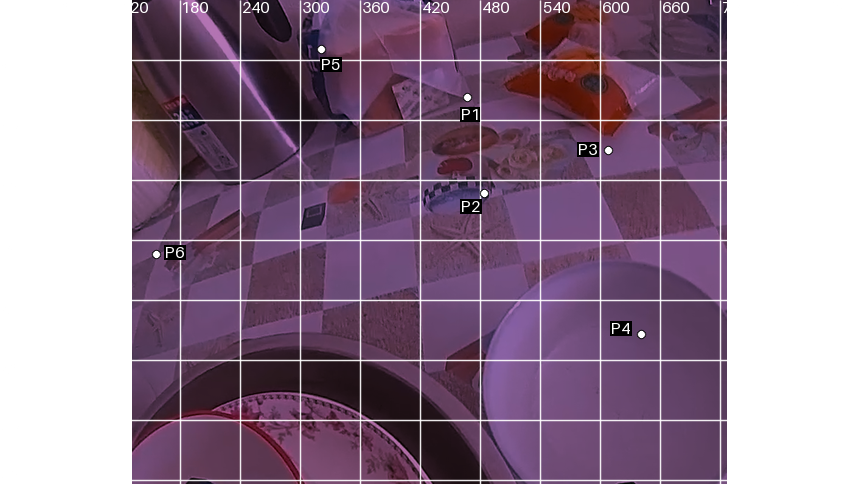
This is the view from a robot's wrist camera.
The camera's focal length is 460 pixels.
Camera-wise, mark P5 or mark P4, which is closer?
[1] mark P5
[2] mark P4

2

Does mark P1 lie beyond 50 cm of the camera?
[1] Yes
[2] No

2

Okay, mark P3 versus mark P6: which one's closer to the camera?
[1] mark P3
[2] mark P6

1

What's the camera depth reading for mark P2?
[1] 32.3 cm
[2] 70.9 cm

1

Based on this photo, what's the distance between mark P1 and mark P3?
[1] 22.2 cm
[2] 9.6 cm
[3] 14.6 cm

3

